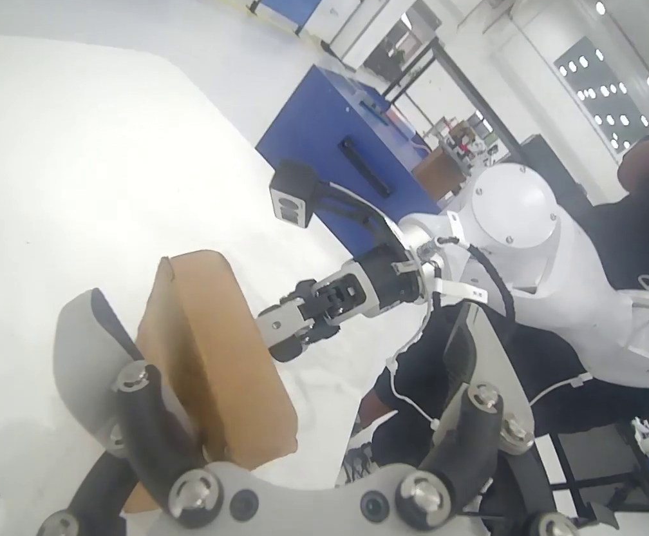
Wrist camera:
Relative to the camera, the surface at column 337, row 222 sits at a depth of 60.6 centimetres.
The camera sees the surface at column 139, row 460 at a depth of 5.7 centimetres.
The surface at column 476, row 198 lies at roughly 25.5 centimetres from the camera.
